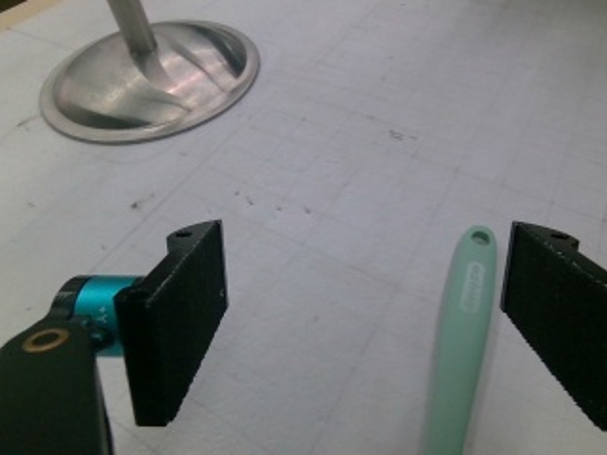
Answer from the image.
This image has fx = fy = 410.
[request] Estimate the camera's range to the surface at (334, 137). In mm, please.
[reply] 239
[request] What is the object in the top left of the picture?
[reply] It is a round, shiny metal base with a post rising from it.
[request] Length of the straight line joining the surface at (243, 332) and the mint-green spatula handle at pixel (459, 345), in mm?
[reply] 85
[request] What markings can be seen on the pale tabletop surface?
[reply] It has faint grid-like lines along with small dark scuffs and specks.
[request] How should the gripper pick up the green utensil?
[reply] Grip across its narrow handle.
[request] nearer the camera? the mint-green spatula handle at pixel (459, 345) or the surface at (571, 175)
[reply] mint-green spatula handle at pixel (459, 345)
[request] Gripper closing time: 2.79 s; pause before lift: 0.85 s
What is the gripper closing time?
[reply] The gripper closing time is 2.79 s.
